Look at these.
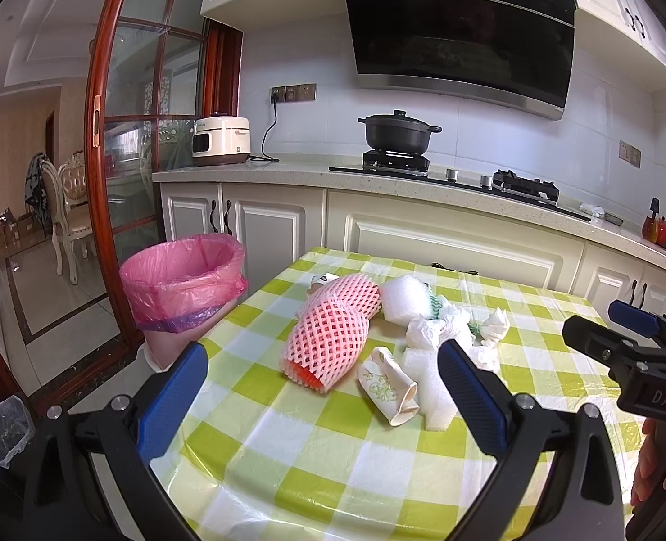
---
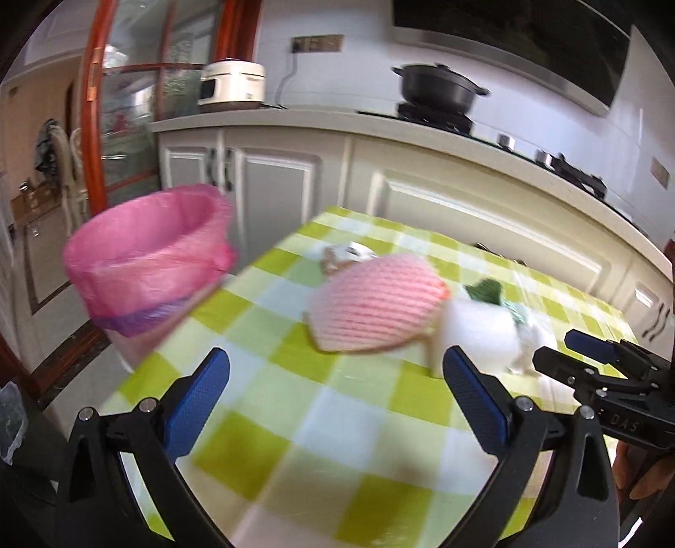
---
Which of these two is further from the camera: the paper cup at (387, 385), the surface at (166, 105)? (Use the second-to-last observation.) The surface at (166, 105)
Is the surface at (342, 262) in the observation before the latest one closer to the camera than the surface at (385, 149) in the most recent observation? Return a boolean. False
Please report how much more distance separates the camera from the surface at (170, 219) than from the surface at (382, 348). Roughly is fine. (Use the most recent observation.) Roughly 5 in
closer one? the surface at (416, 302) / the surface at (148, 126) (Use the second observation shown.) The surface at (416, 302)
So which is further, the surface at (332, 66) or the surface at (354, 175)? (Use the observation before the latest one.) The surface at (332, 66)
